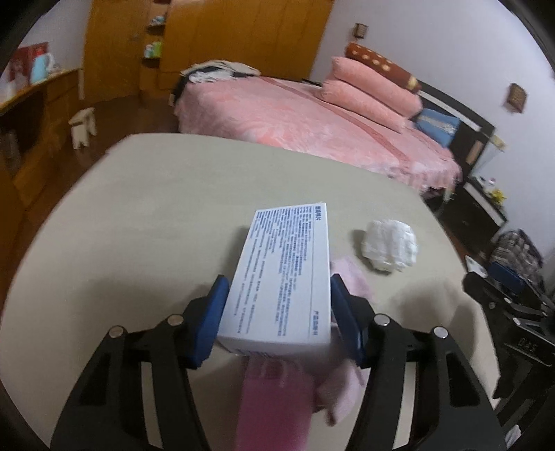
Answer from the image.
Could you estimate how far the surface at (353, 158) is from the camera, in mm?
584 millimetres.
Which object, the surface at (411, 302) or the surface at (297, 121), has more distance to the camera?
The surface at (297, 121).
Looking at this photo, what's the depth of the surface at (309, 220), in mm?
134 millimetres.
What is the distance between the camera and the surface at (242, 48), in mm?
2113 millimetres.
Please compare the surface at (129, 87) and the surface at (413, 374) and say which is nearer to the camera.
The surface at (413, 374).
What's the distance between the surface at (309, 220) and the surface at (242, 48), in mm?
3189 millimetres.
